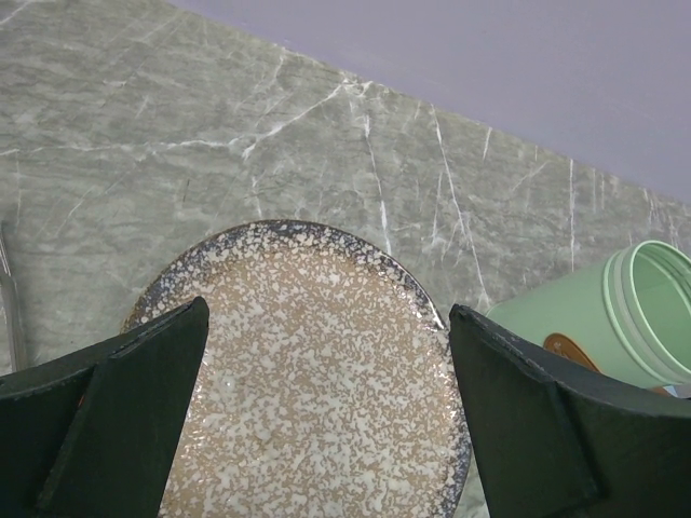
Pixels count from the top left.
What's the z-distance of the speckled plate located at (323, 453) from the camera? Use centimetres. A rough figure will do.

Somewhere near 30 centimetres.

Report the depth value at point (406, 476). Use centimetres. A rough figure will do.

Maybe 32 centimetres.

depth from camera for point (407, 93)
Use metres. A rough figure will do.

Maybe 0.52 metres.

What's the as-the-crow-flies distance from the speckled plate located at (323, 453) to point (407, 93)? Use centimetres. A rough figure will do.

Best guess: 42 centimetres.

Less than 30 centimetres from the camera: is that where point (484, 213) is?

no

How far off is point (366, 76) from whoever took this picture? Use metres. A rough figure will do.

Roughly 0.50 metres.

